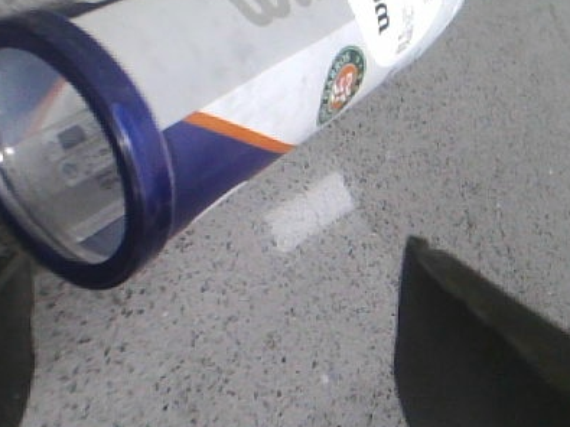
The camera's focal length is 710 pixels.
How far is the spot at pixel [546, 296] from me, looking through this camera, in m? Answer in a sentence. The spot at pixel [546, 296] sits 0.434 m from the camera.
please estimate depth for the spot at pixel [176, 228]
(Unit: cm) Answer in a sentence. The spot at pixel [176, 228] has a depth from the camera of 18.4 cm.
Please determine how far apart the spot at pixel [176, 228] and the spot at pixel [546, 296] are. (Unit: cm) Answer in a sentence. The spot at pixel [176, 228] and the spot at pixel [546, 296] sit about 30.9 cm from each other.
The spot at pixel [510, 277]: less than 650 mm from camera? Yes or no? Yes.
